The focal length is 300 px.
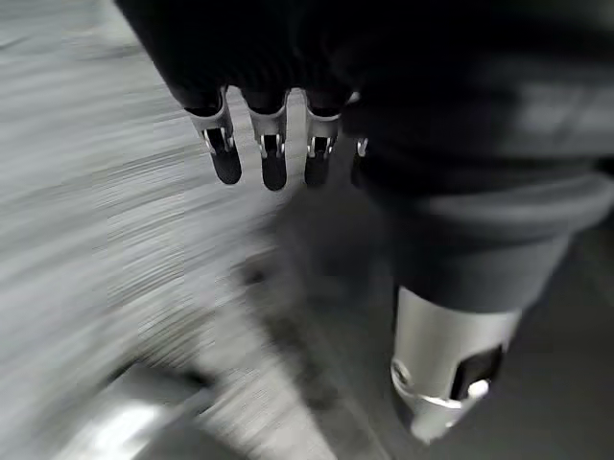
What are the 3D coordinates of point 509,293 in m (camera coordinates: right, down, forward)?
(0.041, 0.010, 0.062)

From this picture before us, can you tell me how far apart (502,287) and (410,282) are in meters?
0.02

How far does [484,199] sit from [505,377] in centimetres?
22.8

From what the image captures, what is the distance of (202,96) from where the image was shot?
0.307 feet

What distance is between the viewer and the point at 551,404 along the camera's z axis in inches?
8.10

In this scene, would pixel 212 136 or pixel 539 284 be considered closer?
pixel 539 284

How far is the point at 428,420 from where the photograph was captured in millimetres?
125

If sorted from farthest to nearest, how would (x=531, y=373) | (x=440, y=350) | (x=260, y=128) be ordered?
(x=531, y=373) → (x=260, y=128) → (x=440, y=350)

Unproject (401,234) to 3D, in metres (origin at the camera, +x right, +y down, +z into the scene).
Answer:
(0.020, -0.003, 0.066)

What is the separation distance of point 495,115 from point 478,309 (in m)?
0.04

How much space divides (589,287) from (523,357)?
65 mm

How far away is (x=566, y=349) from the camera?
0.20 meters

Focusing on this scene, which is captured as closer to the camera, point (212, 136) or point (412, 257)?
point (412, 257)

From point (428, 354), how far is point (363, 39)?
10.0 centimetres

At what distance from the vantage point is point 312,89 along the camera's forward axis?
0.07m

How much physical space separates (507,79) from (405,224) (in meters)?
0.03

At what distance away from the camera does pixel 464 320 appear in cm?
7.0

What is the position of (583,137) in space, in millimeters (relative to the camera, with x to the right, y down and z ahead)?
(41, -16, 44)

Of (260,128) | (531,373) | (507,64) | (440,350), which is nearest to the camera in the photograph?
(507,64)

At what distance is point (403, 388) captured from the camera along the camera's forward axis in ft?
0.41

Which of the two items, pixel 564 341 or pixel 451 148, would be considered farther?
pixel 564 341

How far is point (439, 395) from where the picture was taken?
115 millimetres

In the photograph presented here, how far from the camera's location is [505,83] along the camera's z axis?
0.142 feet
